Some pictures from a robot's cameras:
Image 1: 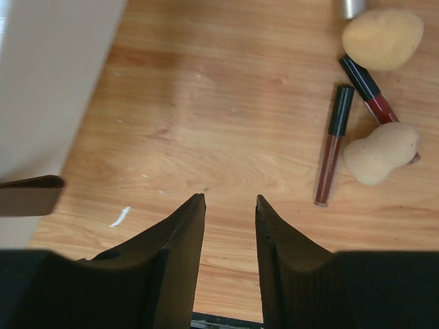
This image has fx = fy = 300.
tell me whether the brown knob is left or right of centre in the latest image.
Left
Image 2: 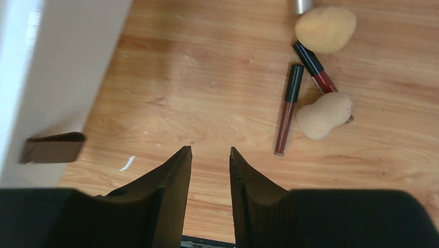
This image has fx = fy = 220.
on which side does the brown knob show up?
Left
